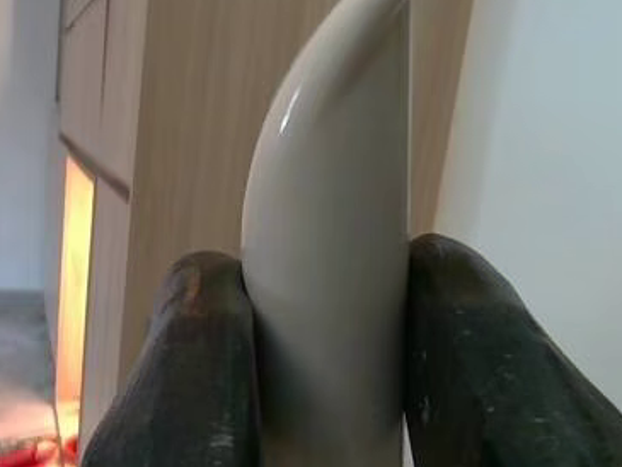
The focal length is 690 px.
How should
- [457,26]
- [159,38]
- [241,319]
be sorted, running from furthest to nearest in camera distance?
[457,26]
[159,38]
[241,319]

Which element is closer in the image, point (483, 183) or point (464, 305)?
point (464, 305)

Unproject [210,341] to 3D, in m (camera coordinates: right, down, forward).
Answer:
(-0.009, 0.010, 0.065)

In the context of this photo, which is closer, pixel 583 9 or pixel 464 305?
pixel 464 305

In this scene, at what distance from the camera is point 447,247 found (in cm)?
9.2

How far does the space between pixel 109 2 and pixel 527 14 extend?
0.642 m

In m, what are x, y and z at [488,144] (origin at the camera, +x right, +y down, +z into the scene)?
(0.231, -0.117, 0.947)

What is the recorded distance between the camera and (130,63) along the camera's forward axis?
906 millimetres

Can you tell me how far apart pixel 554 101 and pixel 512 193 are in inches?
4.71

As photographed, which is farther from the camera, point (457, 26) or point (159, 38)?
point (457, 26)

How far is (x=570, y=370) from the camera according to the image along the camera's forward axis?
7.1 centimetres

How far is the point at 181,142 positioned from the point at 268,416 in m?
0.821

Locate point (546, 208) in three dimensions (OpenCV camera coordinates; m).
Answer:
(0.273, -0.028, 0.844)

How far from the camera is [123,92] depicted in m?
0.968

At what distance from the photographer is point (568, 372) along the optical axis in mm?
70

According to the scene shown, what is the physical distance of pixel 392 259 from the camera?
0.081 meters

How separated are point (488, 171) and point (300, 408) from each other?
898 mm

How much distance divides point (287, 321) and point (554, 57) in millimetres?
853

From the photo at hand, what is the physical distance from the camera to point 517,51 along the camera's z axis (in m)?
0.910

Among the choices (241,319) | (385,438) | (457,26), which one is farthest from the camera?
(457,26)

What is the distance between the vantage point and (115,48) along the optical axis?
1.045 m

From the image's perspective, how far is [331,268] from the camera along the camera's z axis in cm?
7.9
